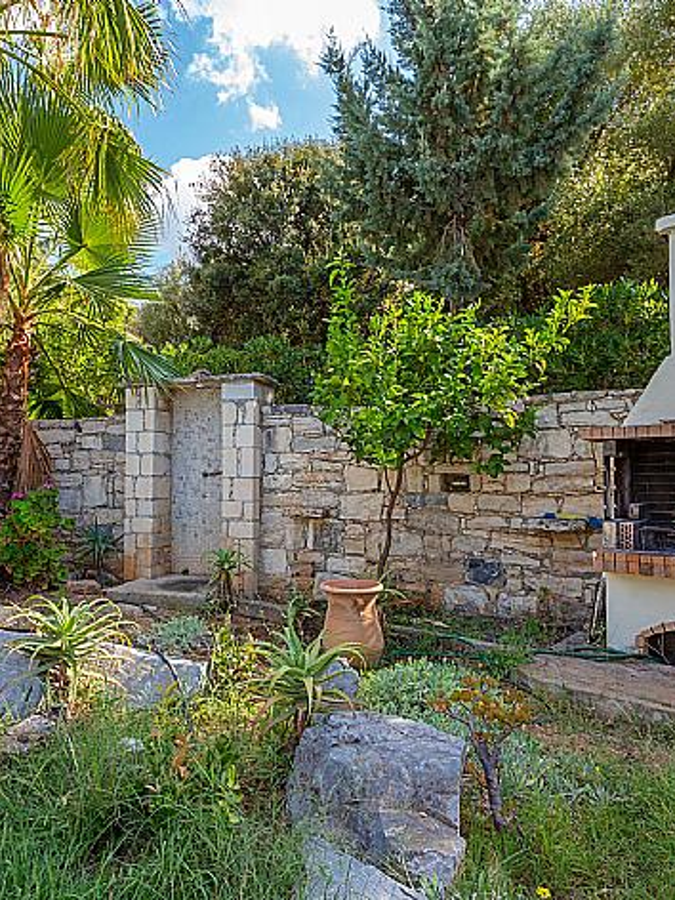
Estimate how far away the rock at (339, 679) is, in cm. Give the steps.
Edge pixels: (349, 662), (336, 694)
Real size ≈ 13.8 cm
Size in the image = √((349 − 336)² + (694 − 662)²) = 35 px
Focal length ≈ 700 px
Depth = focal length × real size ÷ size in the image = 700 × 13.8 ÷ 35 = 276.0 cm
